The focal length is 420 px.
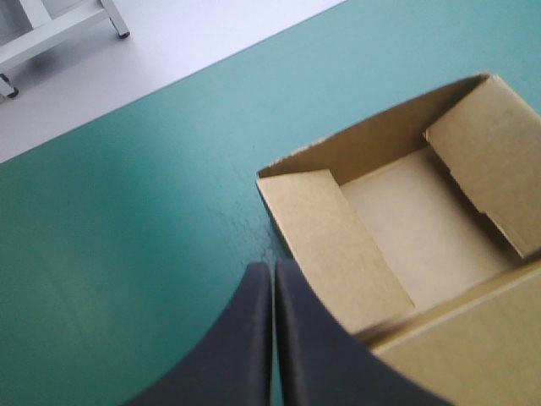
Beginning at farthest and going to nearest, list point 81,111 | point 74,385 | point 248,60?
point 81,111 > point 248,60 > point 74,385

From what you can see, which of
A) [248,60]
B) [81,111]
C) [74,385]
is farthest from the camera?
[81,111]

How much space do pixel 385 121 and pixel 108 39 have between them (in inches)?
38.05

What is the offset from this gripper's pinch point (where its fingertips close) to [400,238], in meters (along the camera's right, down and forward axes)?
(0.141, 0.029, 0.330)

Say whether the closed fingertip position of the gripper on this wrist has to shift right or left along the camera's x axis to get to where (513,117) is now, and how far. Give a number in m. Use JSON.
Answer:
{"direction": "right", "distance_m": 0.217}

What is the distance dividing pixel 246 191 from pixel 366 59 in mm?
253

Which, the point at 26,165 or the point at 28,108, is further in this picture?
the point at 28,108

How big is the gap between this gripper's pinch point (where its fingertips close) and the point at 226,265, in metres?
0.362

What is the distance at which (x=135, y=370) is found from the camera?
435mm

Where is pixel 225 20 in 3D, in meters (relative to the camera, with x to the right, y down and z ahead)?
(-0.111, -0.429, 1.116)

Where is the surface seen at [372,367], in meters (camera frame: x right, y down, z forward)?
(0.017, 0.030, 0.068)

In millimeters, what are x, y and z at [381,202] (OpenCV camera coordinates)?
(128, 23, 469)

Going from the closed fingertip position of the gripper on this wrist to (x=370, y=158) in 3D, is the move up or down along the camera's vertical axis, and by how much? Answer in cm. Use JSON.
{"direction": "up", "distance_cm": 5.7}

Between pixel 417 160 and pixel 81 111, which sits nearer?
pixel 417 160

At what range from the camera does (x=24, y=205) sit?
53.2cm

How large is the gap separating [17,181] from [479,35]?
0.648m

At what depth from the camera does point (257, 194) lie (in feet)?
1.658

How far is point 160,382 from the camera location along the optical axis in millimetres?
65

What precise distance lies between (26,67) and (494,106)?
45.01 inches

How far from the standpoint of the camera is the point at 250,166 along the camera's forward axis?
52.5 centimetres

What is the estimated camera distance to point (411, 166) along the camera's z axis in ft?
1.594

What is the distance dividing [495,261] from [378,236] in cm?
11.7

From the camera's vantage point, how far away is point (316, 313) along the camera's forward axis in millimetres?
87

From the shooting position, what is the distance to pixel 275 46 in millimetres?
609

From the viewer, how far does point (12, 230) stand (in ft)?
1.701

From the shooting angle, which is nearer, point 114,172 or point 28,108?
point 114,172

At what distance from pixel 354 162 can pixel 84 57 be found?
3.073ft
